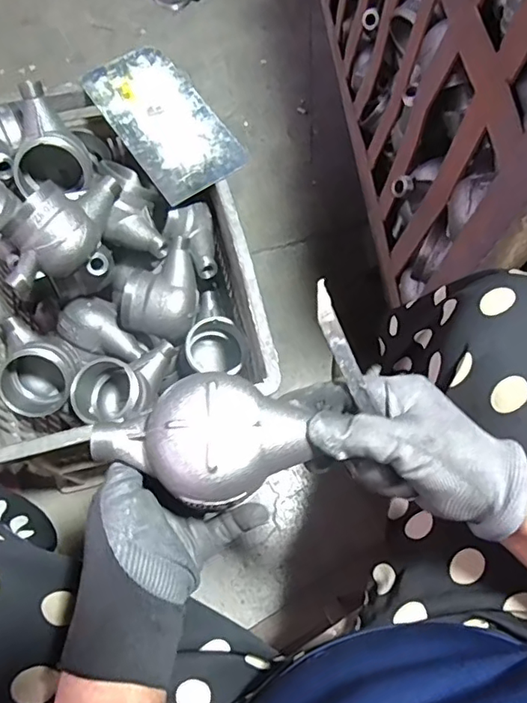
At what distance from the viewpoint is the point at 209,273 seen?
0.720 metres

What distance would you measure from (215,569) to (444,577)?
481 mm

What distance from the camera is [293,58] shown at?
1227 mm

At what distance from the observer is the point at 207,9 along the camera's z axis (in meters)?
1.282

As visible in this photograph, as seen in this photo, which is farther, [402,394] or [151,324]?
[151,324]

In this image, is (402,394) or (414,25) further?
(414,25)

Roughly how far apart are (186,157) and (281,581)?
622 mm

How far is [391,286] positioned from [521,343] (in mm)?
408

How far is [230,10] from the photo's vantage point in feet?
4.202

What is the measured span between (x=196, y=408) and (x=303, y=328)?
25.05 inches

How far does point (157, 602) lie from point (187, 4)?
1386mm

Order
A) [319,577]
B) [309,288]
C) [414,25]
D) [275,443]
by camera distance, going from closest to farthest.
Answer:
1. [275,443]
2. [414,25]
3. [319,577]
4. [309,288]

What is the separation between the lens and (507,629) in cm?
36.6

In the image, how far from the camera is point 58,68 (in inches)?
47.85

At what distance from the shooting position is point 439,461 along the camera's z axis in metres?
0.312

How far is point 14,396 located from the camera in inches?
26.51

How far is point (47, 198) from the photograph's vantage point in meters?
0.596

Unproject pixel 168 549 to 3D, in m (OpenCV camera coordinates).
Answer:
(-0.058, 0.121, 0.326)

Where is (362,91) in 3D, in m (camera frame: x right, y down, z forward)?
(0.167, -0.437, 0.901)

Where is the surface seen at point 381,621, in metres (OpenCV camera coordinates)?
(0.091, 0.209, 0.413)

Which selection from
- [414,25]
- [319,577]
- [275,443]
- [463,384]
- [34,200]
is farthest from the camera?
[319,577]

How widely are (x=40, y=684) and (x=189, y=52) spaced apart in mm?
1272

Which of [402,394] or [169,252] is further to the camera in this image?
[169,252]
